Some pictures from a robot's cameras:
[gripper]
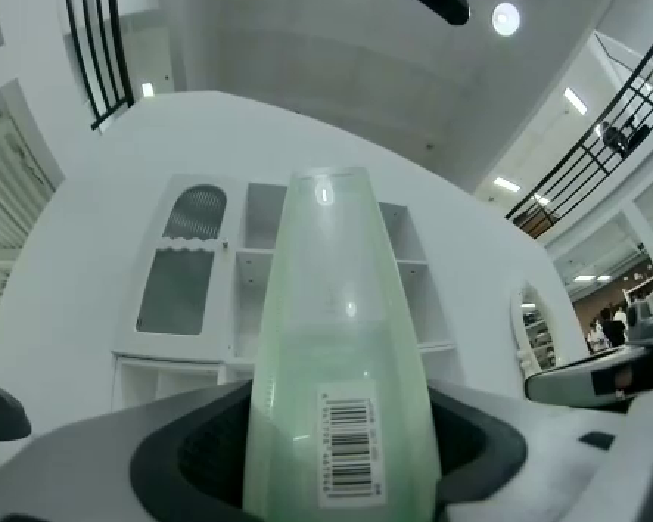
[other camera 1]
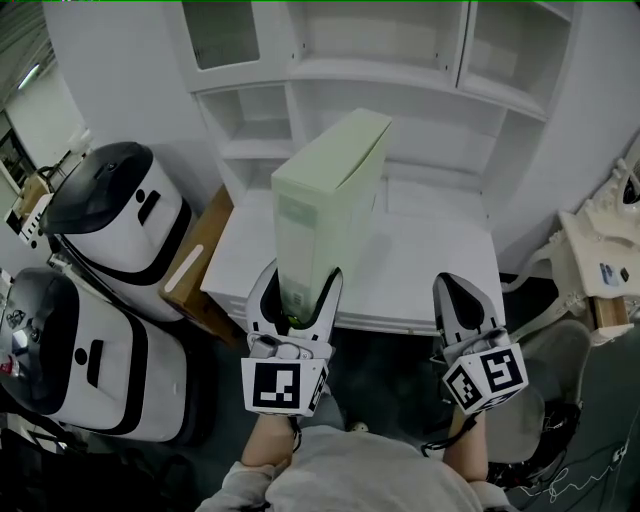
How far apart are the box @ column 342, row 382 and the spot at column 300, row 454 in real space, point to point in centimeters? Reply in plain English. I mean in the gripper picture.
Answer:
Somewhere around 3 cm.
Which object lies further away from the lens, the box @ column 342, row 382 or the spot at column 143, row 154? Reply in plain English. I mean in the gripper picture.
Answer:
The spot at column 143, row 154.
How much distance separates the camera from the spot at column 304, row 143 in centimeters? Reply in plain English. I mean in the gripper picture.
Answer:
The spot at column 304, row 143 sits about 154 cm away.
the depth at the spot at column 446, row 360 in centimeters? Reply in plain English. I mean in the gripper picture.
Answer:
The spot at column 446, row 360 sits about 66 cm away.
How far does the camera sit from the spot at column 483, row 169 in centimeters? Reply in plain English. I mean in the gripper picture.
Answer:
It's roughly 371 cm from the lens.
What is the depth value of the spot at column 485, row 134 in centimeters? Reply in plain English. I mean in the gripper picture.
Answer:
It's 344 cm away.
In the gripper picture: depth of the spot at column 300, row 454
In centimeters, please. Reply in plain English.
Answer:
Around 6 cm.
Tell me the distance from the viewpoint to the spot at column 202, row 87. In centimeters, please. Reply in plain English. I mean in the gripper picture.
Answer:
Roughly 292 cm from the viewpoint.
